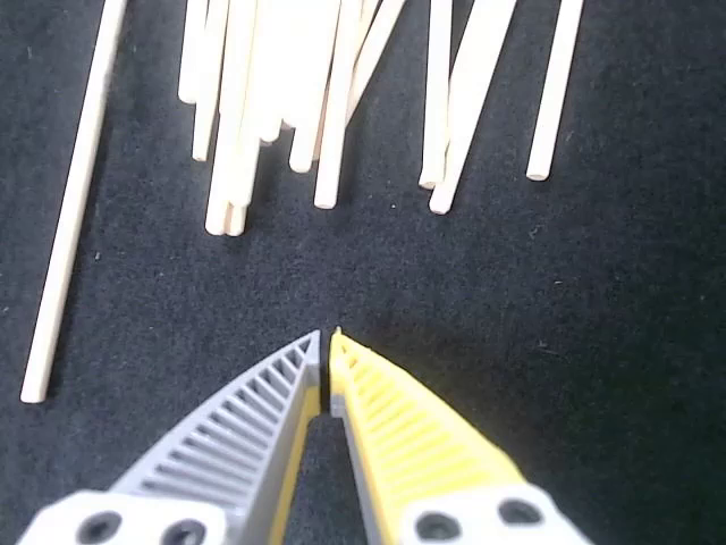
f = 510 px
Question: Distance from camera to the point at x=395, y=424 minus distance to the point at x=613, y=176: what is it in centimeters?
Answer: -4.9

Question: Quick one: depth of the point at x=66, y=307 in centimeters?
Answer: 15.2

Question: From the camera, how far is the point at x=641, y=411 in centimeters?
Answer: 13.6

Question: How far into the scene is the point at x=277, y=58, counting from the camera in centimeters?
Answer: 15.1

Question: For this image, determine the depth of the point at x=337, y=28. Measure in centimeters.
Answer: 15.3

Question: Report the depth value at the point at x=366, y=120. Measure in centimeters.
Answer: 15.4

